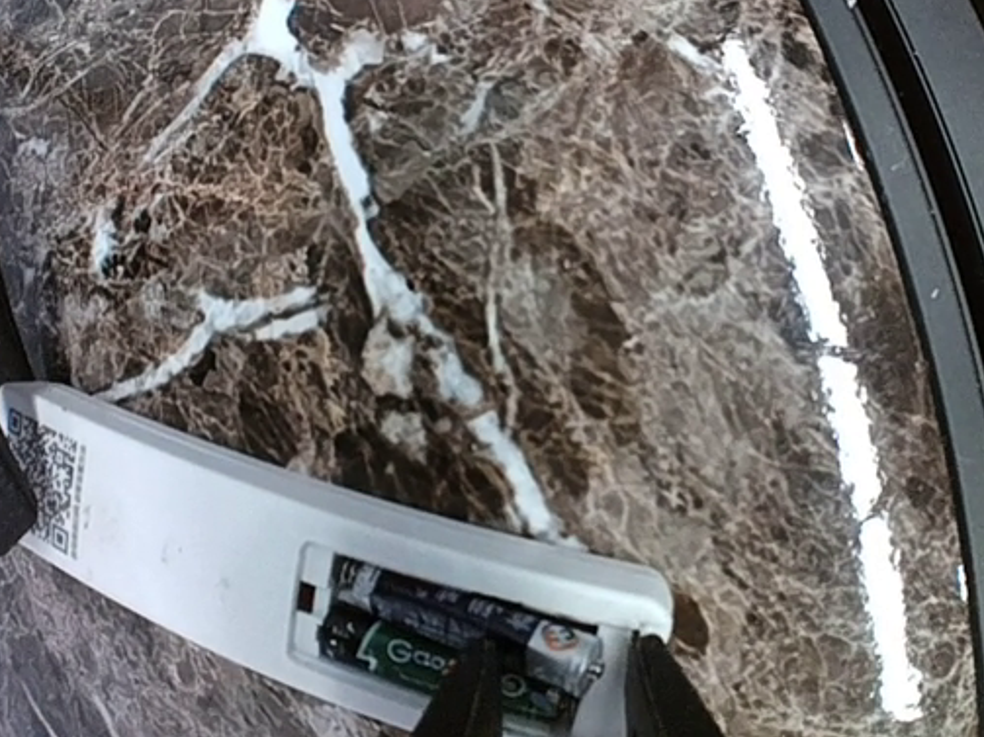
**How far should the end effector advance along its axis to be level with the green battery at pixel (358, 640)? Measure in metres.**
Approx. 0.006m.

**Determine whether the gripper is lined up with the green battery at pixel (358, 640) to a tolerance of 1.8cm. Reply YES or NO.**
NO.

